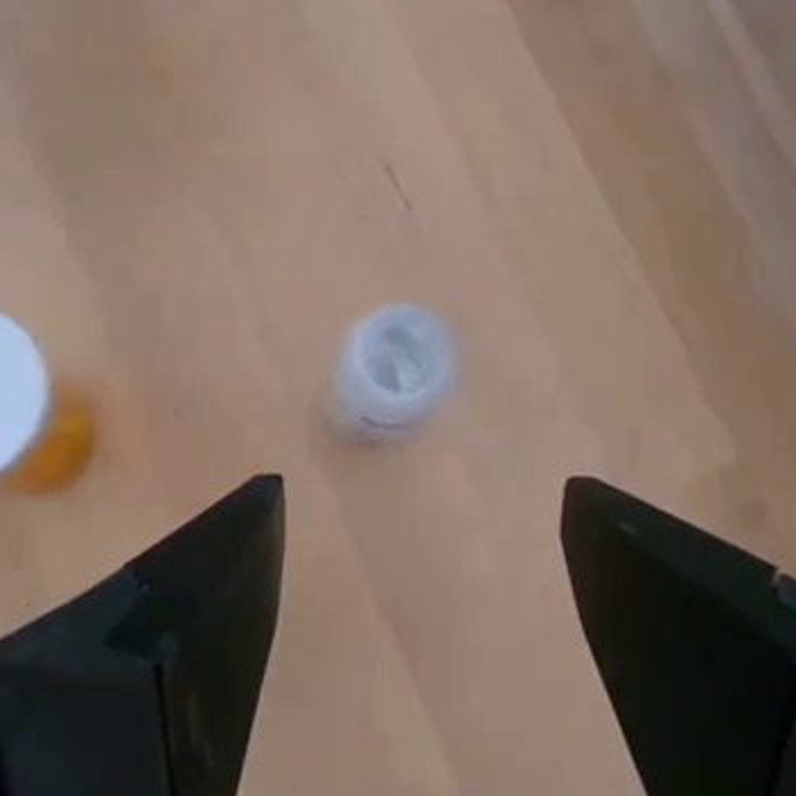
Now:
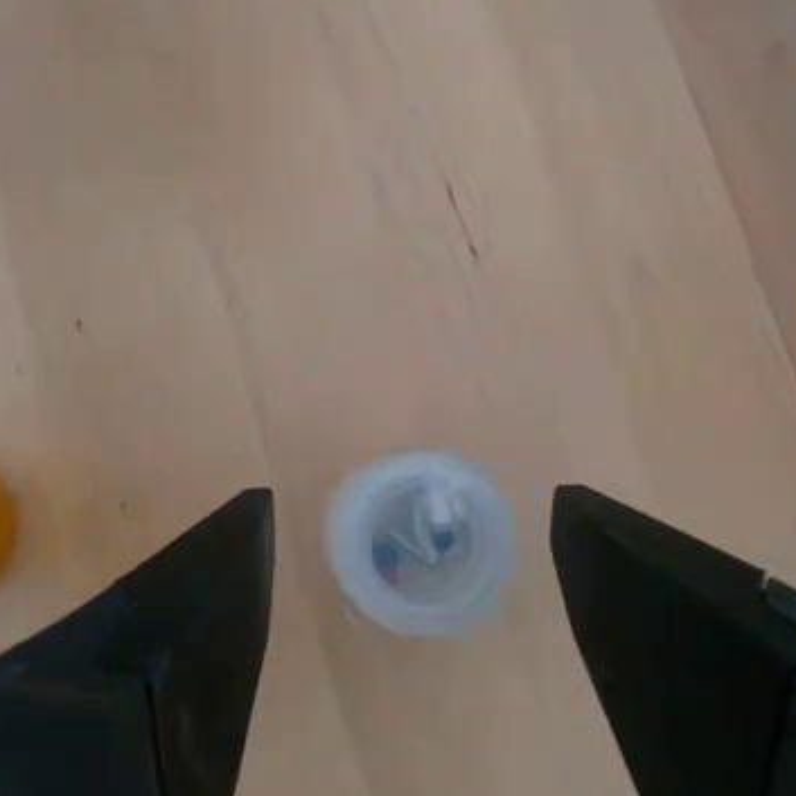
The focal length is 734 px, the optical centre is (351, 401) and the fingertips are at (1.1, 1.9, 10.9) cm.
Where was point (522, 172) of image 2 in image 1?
[436, 151]
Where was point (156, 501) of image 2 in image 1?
[202, 403]
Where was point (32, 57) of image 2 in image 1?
[67, 85]
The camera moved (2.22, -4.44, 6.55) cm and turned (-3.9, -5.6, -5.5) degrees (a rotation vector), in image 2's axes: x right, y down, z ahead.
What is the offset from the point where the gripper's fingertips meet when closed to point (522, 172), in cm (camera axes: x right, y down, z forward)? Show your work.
Same point in image 1: (436, 151)
Lens distortion: small
Corrected for the turn = (436, 151) rotated by (3.9, 5.6, 5.5) degrees = (540, 102)
Shift in y = 102 - 172 = -70 px
Pixels from centre = 102 - 401 = -299 px
Depth = (focal length * move down - pixels from centre * move ahead) / shift = (734 * (-4.44) - (-299) * 6.55) / (-70) = (-3258.96 - (-1958.45)) / (-70) = -1300.51 / (-70) = 18.6 cm
Right of the camera = (x - centre x) * depth / focal length = (522 - 351) * 18.6 / 734 = 4.3 cm
Down from the camera = (y - centre y) * depth / focal length = (172 - 401) * 18.6 / 734 = -5.8 cm
From the fingertips = (right, down, depth) - fingertips = (4.3, -5.8, 18.6) - (1.1, 1.9, 10.9) = (3.2, -7.7, 7.7) cm
Is that point where the fingertips would close? no
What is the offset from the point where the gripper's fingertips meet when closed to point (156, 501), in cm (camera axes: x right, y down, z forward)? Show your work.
Same point in image 1: (202, 403)
Lens distortion: small
Corrected for the turn = (202, 403) rotated by (3.9, 5.6, 5.5) degrees = (278, 343)
Shift in y = 343 - 501 = -158 px
Pixels from centre = 343 - 401 = -58 px
Depth = (focal length * move down - pixels from centre * move ahead) / shift = (734 * (-4.44) - (-58) * 6.55) / (-158) = (-3258.96 - (-379.9)) / (-158) = -2879.06 / (-158) = 18.2 cm
Right of the camera = (x - centre x) * depth / focal length = (156 - 351) * 18.2 / 734 = -4.8 cm
Down from the camera = (y - centre y) * depth / focal length = (501 - 401) * 18.2 / 734 = 2.5 cm
From the fingertips = (right, down, depth) - fingertips = (-4.8, 2.5, 18.2) - (1.1, 1.9, 10.9) = (-5.9, 0.6, 7.3) cm
Is that point where the fingertips would close? no
